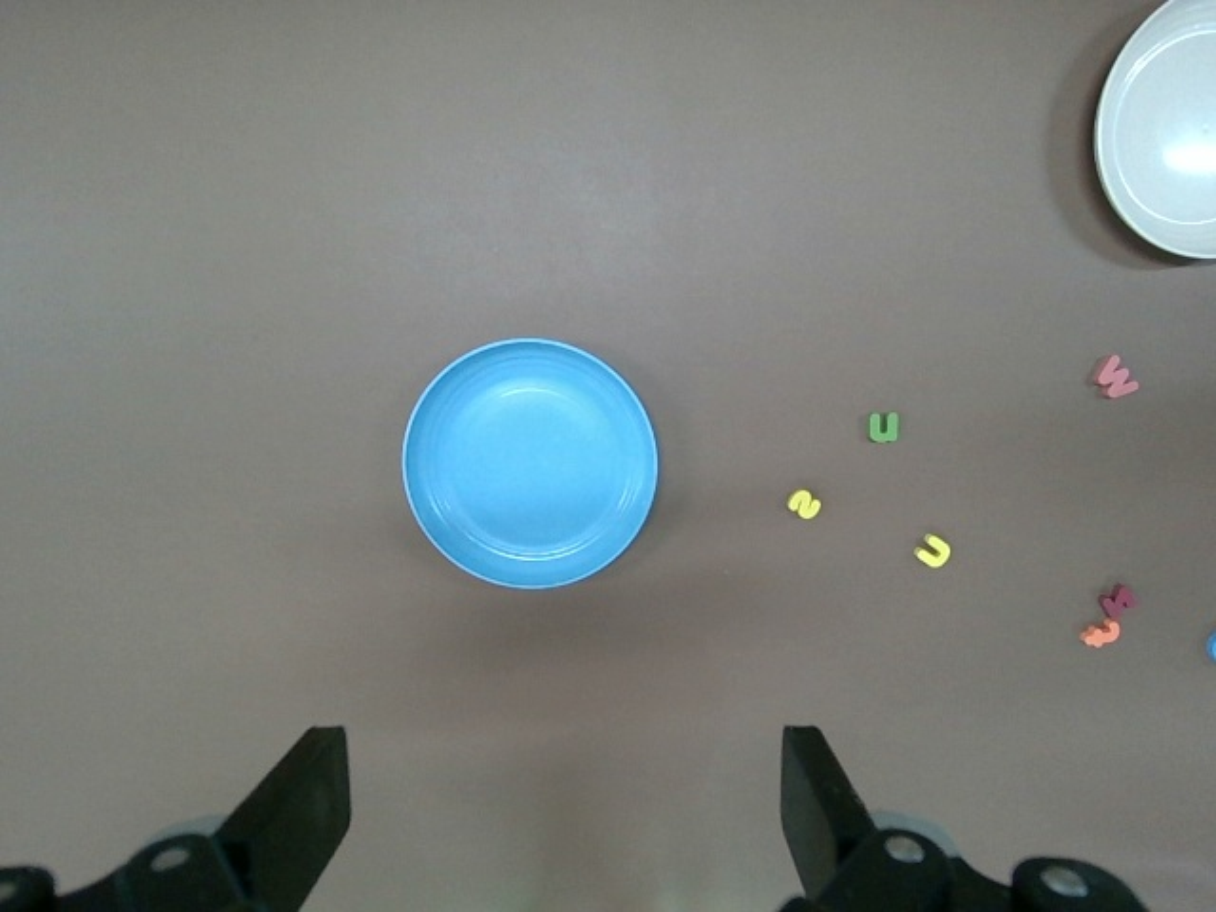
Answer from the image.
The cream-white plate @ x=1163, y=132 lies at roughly 22.0 in from the camera.
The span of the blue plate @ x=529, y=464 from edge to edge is 7.9 in.
